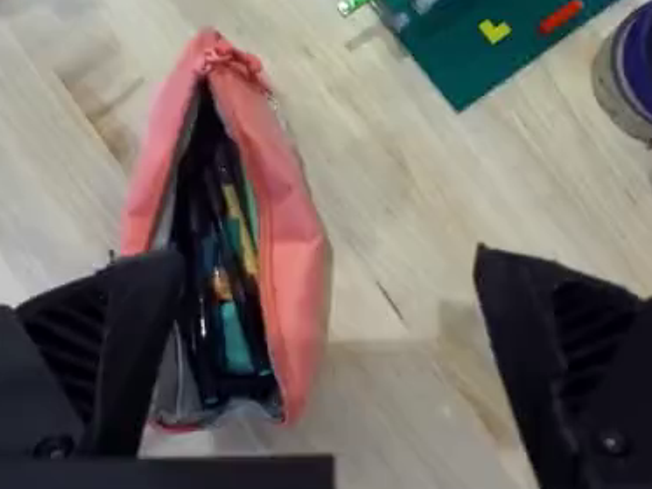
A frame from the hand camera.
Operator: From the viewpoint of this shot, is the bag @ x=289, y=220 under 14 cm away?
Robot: no
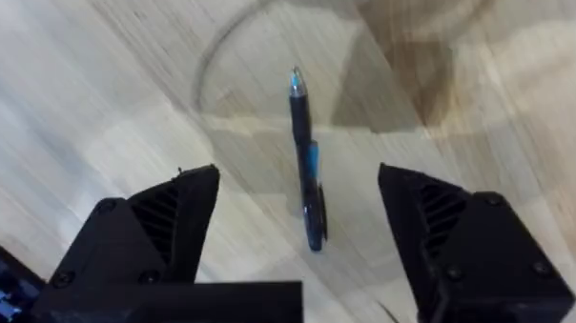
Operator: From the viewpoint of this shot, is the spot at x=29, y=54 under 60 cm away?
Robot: yes
